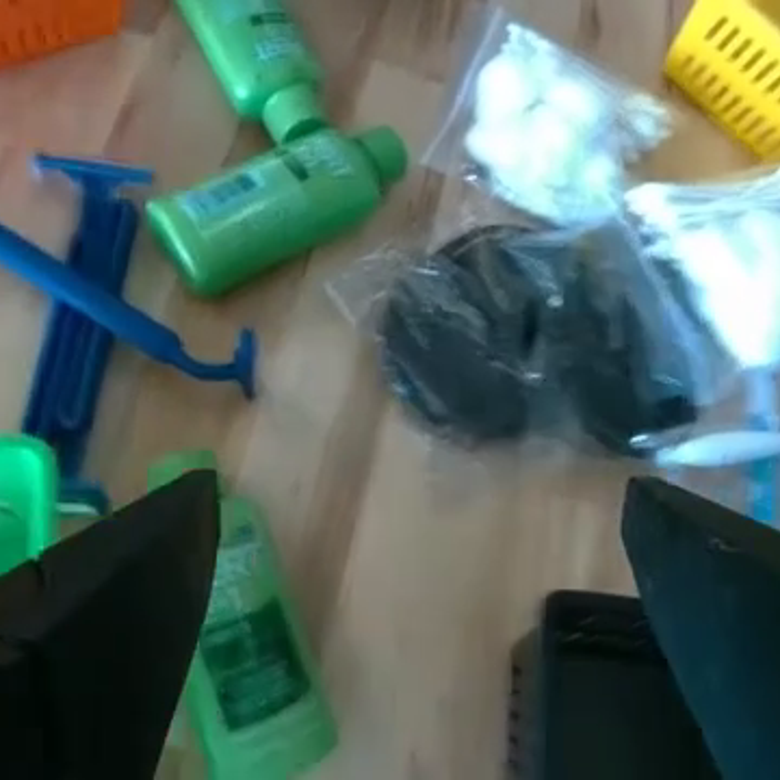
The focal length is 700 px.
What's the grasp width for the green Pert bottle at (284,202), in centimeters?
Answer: ~3.8 centimeters
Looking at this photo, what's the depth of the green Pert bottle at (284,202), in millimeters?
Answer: ~251 millimeters
